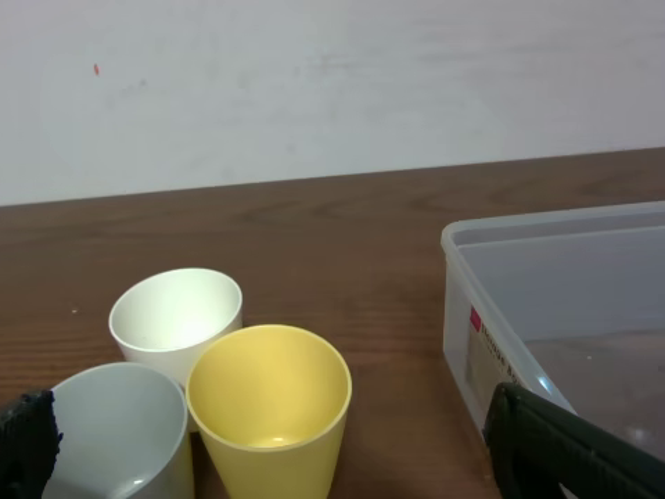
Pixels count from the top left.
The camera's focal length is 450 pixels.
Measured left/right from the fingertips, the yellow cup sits 0.2 cm right.
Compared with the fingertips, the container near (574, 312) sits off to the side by 22.1 cm right.
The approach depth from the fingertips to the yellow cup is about 13.1 cm.
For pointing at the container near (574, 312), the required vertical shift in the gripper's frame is down.
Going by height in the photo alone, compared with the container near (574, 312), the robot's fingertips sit lower.
